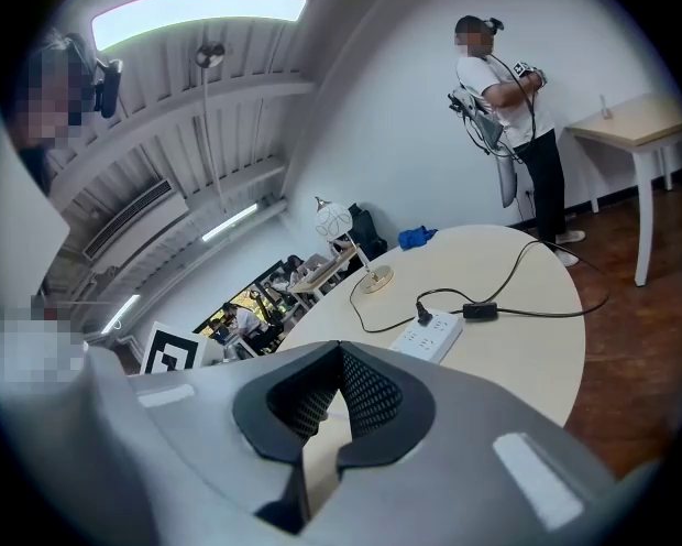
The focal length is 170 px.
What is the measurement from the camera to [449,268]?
38.8cm

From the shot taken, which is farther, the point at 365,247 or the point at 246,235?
the point at 246,235

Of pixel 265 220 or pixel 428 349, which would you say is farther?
pixel 265 220

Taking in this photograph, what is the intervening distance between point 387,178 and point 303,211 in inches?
71.04

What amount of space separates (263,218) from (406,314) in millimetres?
3314

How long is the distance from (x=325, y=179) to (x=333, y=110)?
0.908 meters

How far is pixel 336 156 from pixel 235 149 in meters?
1.308

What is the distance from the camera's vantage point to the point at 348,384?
0.305 ft

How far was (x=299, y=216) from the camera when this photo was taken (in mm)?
3060

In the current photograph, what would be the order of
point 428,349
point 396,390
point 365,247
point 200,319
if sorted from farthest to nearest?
point 200,319
point 365,247
point 428,349
point 396,390

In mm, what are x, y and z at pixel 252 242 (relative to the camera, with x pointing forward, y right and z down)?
(3149, -1832, -609)

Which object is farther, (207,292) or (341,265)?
(207,292)

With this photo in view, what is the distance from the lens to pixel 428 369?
0.235ft

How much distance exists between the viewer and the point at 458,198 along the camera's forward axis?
1.227 metres

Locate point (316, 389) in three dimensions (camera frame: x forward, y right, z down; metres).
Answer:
(0.082, -0.014, 0.065)

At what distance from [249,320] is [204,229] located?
2004mm

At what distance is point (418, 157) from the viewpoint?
1218 millimetres

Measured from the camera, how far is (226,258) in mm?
2903

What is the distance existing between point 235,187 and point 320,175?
1252mm

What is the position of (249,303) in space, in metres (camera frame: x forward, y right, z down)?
(3.017, -1.809, 0.611)

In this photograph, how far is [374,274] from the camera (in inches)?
24.43

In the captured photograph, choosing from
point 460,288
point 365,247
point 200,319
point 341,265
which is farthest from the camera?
point 200,319

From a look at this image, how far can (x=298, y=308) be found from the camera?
3.089 metres
